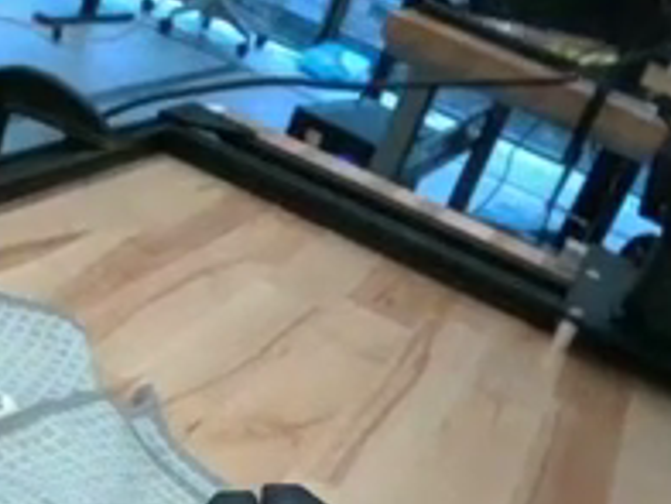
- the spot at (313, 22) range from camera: 482 centimetres
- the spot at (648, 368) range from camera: 74 centimetres
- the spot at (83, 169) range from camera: 71 centimetres
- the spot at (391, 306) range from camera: 70 centimetres
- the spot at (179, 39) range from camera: 504 centimetres
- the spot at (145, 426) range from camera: 45 centimetres
